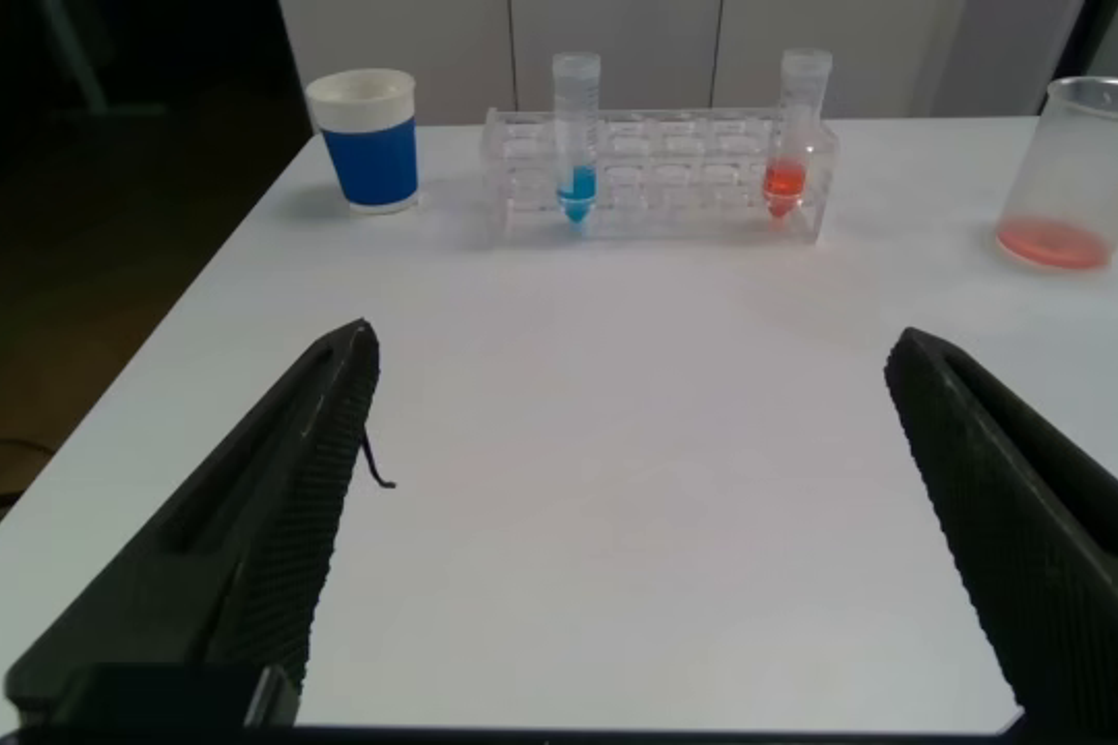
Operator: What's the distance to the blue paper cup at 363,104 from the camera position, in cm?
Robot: Estimated at 46.3 cm.
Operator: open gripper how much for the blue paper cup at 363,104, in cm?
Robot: 6.2 cm, roughly.
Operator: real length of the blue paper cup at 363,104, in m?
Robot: Approximately 0.106 m.
